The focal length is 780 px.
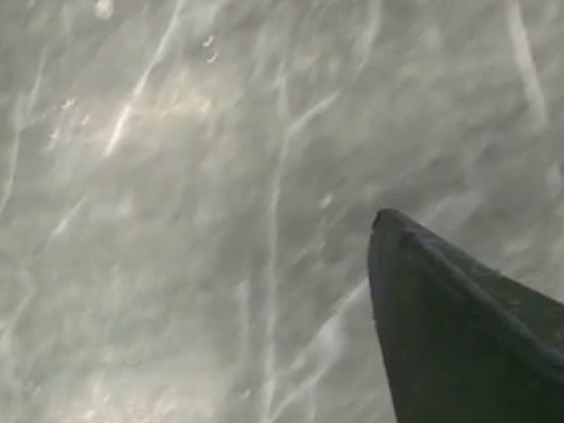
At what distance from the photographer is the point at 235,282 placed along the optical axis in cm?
36.2

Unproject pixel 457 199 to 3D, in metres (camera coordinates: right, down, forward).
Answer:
(0.078, -0.006, 0.360)

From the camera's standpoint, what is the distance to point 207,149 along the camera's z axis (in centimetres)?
35.6

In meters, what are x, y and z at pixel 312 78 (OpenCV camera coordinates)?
(0.014, -0.061, 0.354)

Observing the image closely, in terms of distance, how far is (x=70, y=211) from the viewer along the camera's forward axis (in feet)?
1.17

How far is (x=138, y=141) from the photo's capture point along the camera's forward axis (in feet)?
1.17

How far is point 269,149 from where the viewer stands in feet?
1.17

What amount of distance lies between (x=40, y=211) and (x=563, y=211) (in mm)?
237

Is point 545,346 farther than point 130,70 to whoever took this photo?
No

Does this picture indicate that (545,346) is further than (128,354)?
No

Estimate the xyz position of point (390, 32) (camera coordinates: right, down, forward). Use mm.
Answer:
(48, -81, 352)

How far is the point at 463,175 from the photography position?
35.9 centimetres

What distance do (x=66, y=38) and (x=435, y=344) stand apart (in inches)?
11.13

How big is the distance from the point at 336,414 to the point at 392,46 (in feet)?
0.55

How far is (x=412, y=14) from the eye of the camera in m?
0.35

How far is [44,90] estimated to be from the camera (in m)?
0.35

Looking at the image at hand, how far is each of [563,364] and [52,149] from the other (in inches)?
12.13

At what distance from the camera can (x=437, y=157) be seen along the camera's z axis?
1.176 feet

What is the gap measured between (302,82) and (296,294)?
9.7 centimetres
